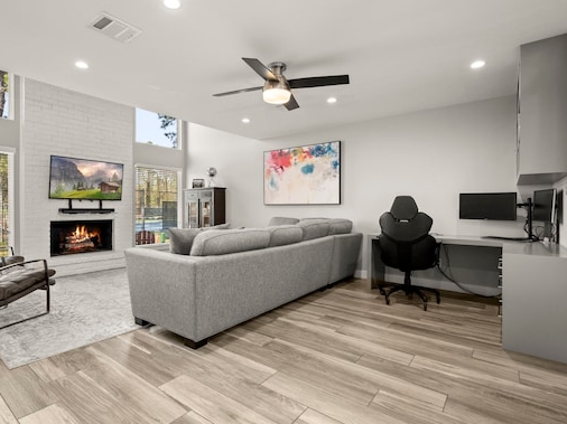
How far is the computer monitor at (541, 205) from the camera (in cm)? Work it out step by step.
Edge pixels: (543, 189), (543, 222)
Real size ≈ 32.2 cm
Size in the image = 222 - 189 = 33 px
Focal length ≈ 310 px
Depth = focal length * real size / size in the image = 310 * 32.2 / 33 = 302.5 cm
